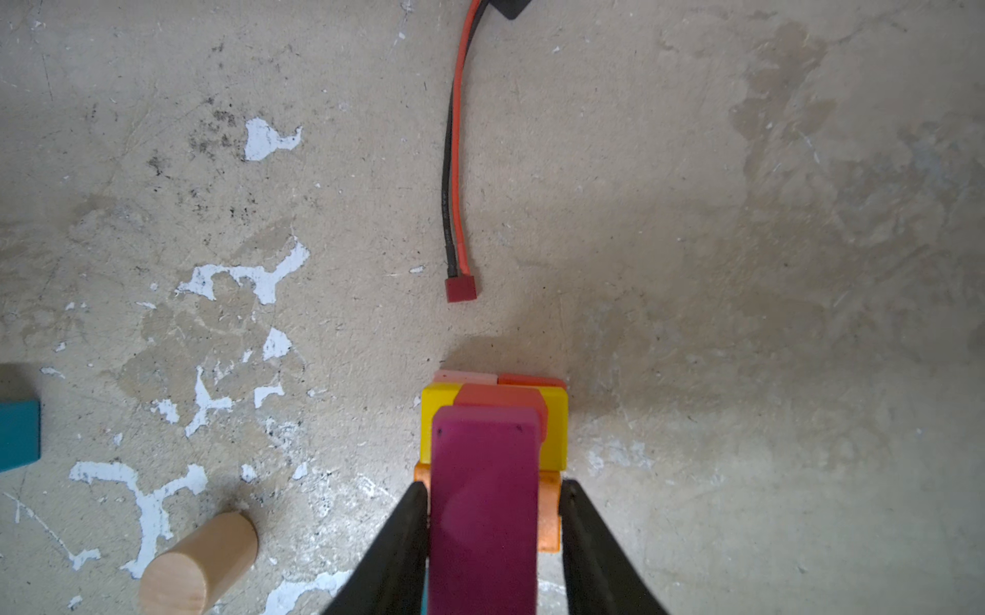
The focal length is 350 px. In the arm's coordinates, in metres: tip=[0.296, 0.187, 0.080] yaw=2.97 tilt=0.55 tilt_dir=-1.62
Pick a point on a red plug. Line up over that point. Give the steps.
Red plug: pixel (460, 290)
Spot straight below the gripper: (487, 503)
Offset right in the image ~ -0.018 m
Offset up in the image ~ 0.062 m
Image right, in the arm's axes = (cos(yaw), sin(yaw)) = (cos(2.97), sin(2.97)) = (-0.985, 0.171)
Image up, in the arm's axes = (-sin(yaw), cos(yaw)) = (-0.171, -0.985)
Move = offset right * image right + offset up * image up = -0.018 * (-0.985, 0.171) + 0.062 * (-0.171, -0.985) = (0.007, -0.064) m
New position = tip + move = (0.296, 0.187) + (0.007, -0.064) = (0.303, 0.123) m
Distance to move = sqrt(0.007**2 + (-0.064)**2) = 0.064 m
Lined up to begin with (within 0.02 m)? 0.064 >= 0.02, so no
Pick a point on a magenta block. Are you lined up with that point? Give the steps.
Magenta block: pixel (481, 505)
Spot straight below the gripper: (487, 503)
Offset right in the image ~ -0.001 m
Offset up in the image ~ 0.002 m
Image right, in the arm's axes = (cos(yaw), sin(yaw)) = (cos(2.97), sin(2.97)) = (-0.985, 0.171)
Image up, in the arm's axes = (-sin(yaw), cos(yaw)) = (-0.171, -0.985)
Move = offset right * image right + offset up * image up = -0.001 * (-0.985, 0.171) + 0.002 * (-0.171, -0.985) = (0.001, -0.002) m
New position = tip + move = (0.296, 0.187) + (0.001, -0.002) = (0.297, 0.185) m
Distance to move = sqrt(0.001**2 + (-0.002)**2) = 0.002 m
Lined up (within 0.02 m)? 0.002 < 0.02, so yes
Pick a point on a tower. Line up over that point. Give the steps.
Tower: pixel (495, 425)
Spot straight below the gripper: (487, 503)
Offset right in the image ~ 0.002 m
Offset up in the image ~ 0.021 m
Image right, in the arm's axes = (cos(yaw), sin(yaw)) = (cos(2.97), sin(2.97)) = (-0.985, 0.171)
Image up, in the arm's axes = (-sin(yaw), cos(yaw)) = (-0.171, -0.985)
Move = offset right * image right + offset up * image up = 0.002 * (-0.985, 0.171) + 0.021 * (-0.171, -0.985) = (-0.006, -0.020) m
New position = tip + move = (0.296, 0.187) + (-0.006, -0.020) = (0.290, 0.167) m
Distance to move = sqrt((-0.006)**2 + (-0.020)**2) = 0.021 m
Lined up to begin with (within 0.02 m)? 0.021 >= 0.02, so no
